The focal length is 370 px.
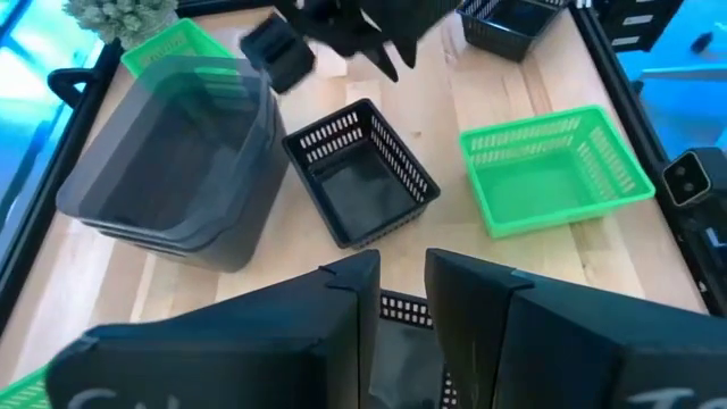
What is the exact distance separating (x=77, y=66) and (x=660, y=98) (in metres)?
1.81

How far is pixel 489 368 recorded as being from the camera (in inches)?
2.72

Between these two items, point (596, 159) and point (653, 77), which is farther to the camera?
point (653, 77)

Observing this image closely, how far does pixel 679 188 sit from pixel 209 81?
52.0cm

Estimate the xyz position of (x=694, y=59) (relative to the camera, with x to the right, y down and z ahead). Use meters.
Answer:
(1.360, -0.618, 1.509)

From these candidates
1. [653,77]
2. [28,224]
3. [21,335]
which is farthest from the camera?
[653,77]

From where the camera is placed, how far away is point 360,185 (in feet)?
1.47

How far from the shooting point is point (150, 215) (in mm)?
419

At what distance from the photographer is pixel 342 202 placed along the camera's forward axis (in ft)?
1.44

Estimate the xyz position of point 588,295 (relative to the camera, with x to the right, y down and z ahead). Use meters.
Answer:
(0.036, 0.014, 0.059)

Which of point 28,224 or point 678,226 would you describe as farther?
point 28,224

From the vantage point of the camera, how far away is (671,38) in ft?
5.18

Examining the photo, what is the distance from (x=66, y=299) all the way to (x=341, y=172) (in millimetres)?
349

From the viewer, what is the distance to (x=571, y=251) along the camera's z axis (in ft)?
1.25

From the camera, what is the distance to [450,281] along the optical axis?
0.279ft

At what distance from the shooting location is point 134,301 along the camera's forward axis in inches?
16.01

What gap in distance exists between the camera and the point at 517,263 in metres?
0.38

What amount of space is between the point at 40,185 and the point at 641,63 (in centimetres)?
198.6

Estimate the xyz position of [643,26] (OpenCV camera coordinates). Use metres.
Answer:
(0.525, -0.345, 0.689)

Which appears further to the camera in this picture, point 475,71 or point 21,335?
point 475,71

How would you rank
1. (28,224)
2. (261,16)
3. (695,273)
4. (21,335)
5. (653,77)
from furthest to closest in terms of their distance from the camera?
(653,77) → (261,16) → (28,224) → (21,335) → (695,273)

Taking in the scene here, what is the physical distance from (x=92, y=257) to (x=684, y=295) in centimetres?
64.3

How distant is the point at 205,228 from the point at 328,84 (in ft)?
1.02
